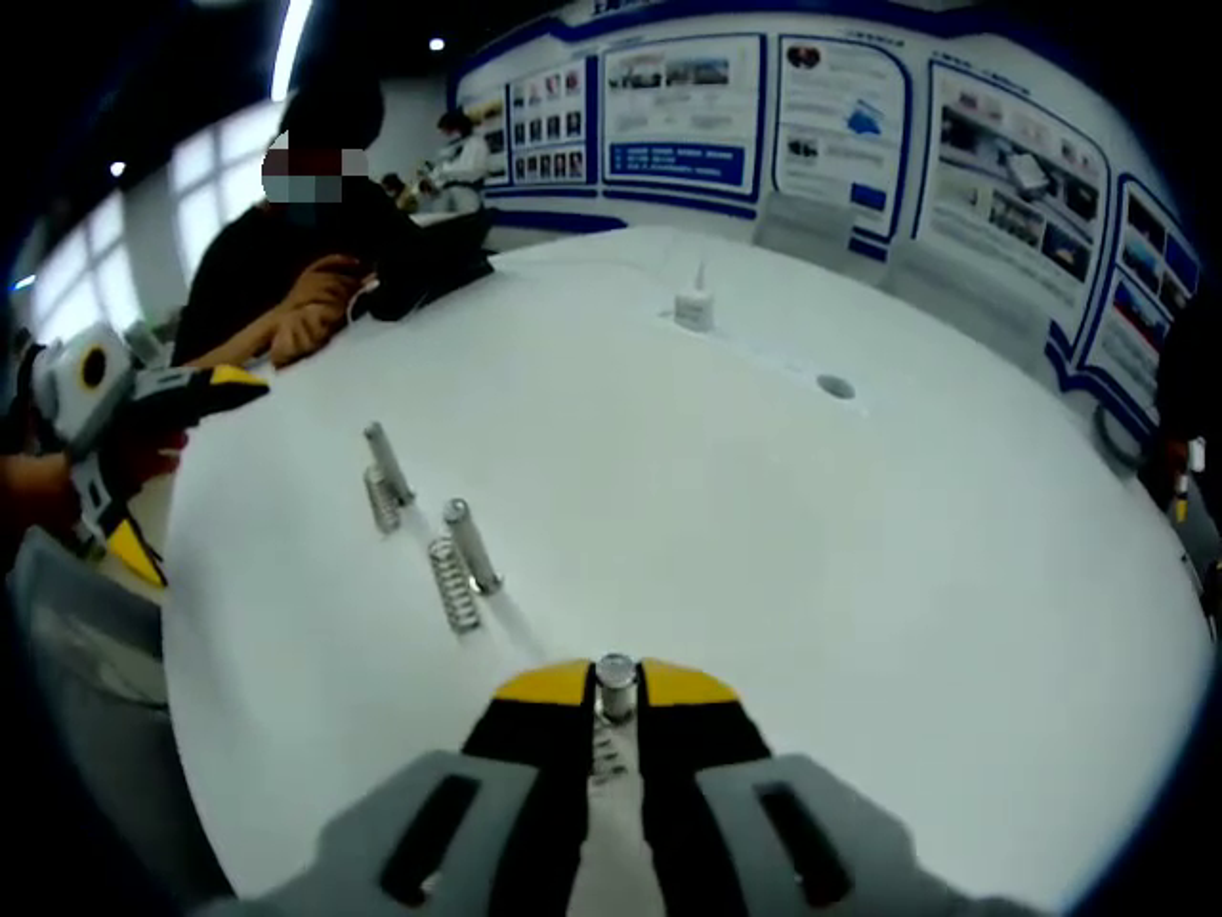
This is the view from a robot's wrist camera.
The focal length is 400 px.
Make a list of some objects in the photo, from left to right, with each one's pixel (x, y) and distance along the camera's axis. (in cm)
metal coil spring: [384, 507], 21.9 cm
metal coil spring: [451, 575], 19.2 cm
metal coil spring: [608, 761], 13.1 cm
white plastic bottle: [694, 308], 39.0 cm

